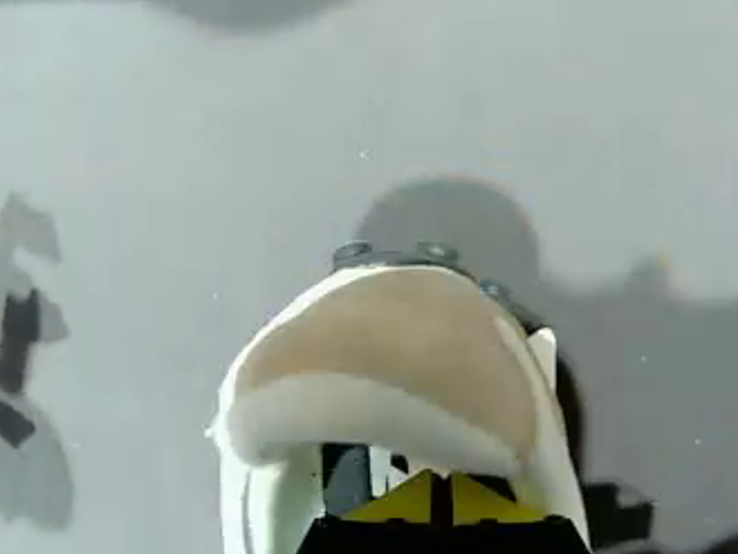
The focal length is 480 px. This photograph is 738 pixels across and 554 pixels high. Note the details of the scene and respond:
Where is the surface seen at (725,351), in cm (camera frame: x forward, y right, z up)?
(14.8, 14.0, -2.9)

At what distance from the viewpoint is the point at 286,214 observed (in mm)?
188

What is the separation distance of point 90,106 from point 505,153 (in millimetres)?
220

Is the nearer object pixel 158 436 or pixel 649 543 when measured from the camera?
pixel 649 543

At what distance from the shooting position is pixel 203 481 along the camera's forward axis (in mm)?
182

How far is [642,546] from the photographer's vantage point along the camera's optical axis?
14.5 cm

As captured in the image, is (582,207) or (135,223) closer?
(582,207)

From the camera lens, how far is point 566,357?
0.529 feet

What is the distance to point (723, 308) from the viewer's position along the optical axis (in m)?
0.151

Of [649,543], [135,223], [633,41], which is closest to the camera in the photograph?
[649,543]

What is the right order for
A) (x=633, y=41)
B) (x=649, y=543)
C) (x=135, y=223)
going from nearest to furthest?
(x=649, y=543), (x=633, y=41), (x=135, y=223)

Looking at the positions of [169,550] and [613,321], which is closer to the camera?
[613,321]

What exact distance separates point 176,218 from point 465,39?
0.480ft

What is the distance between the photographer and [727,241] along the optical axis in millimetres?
153

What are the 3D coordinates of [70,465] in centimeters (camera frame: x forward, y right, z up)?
(19.7, -16.1, -9.2)

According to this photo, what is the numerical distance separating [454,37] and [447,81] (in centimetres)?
2.4

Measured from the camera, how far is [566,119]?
0.563ft

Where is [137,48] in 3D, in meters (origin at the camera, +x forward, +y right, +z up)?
(0.219, -0.133, 0.124)

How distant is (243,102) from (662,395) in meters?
0.215

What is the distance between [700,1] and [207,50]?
248 millimetres

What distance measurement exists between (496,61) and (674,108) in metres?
0.080

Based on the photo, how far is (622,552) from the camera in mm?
147

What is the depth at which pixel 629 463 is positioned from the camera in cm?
15.2
